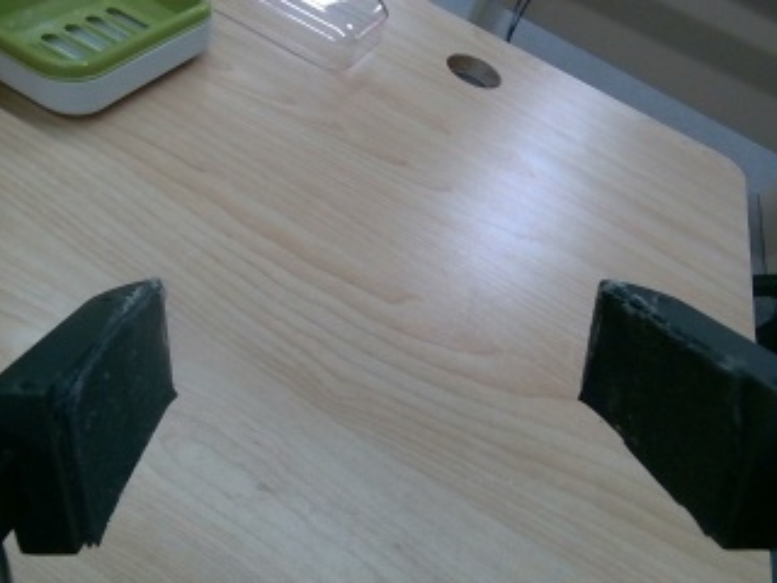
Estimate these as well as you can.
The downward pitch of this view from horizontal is 49°.
